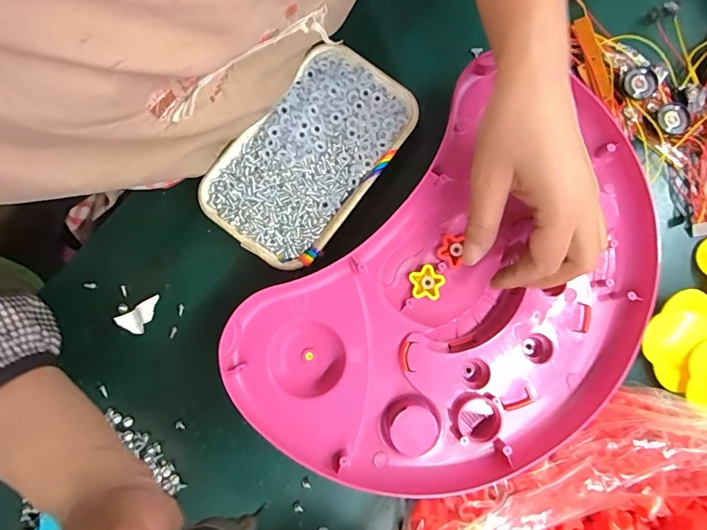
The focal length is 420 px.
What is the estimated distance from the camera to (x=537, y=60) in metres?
0.235

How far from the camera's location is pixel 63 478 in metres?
0.222

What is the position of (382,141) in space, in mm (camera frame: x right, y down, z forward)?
(24, -99, 335)

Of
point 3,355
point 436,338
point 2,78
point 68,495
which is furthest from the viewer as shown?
point 436,338

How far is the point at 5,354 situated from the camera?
0.254 meters

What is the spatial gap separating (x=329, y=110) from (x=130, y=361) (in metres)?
0.252

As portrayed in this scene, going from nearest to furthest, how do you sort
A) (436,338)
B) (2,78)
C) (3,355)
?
1. (2,78)
2. (3,355)
3. (436,338)

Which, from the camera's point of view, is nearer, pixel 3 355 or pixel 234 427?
pixel 3 355

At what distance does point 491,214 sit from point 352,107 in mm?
151

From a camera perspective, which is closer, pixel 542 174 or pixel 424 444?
pixel 542 174

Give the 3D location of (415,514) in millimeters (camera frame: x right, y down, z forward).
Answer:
(45, 179, 305)

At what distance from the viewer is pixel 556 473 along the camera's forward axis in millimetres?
305

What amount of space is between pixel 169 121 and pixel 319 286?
144mm

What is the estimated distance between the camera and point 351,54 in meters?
0.344

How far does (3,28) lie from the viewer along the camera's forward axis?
0.464 ft

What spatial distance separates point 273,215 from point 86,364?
0.185 metres

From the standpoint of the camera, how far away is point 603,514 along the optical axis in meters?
0.299

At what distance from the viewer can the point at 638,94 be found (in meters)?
0.347

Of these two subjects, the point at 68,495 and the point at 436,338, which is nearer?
the point at 68,495

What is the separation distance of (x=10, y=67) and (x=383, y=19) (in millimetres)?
327

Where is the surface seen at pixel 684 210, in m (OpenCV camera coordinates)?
(0.288, -0.048, 0.357)

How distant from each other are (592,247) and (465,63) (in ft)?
0.699

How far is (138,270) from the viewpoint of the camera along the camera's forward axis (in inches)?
13.59
